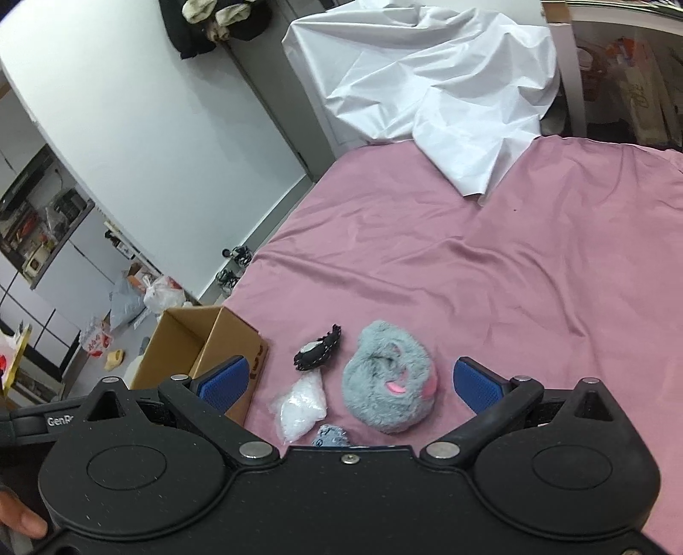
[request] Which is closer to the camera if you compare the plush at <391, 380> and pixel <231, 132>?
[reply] plush at <391, 380>
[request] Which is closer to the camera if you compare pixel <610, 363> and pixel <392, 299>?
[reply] pixel <610, 363>
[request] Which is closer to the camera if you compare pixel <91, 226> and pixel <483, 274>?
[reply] pixel <483, 274>
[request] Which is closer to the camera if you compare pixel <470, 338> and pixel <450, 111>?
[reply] pixel <470, 338>
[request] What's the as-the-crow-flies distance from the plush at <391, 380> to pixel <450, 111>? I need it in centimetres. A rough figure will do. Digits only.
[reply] 53
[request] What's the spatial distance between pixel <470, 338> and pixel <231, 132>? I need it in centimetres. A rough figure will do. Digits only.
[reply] 147
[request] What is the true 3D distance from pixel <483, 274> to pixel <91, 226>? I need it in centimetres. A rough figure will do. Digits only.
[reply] 252
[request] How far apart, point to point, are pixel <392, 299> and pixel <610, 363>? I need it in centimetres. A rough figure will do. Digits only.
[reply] 24
